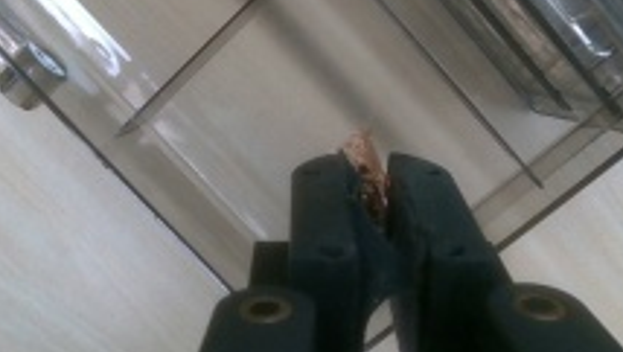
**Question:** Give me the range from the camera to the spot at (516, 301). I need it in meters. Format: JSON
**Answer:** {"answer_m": 0.073}

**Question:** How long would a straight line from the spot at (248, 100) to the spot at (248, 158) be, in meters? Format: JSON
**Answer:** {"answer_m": 0.021}

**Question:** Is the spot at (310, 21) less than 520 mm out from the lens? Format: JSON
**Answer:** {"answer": true}

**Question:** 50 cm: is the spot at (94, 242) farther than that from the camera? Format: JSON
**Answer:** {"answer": false}

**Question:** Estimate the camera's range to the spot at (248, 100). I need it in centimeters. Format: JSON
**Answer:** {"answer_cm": 22.1}

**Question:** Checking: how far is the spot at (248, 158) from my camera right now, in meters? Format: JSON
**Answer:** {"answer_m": 0.225}

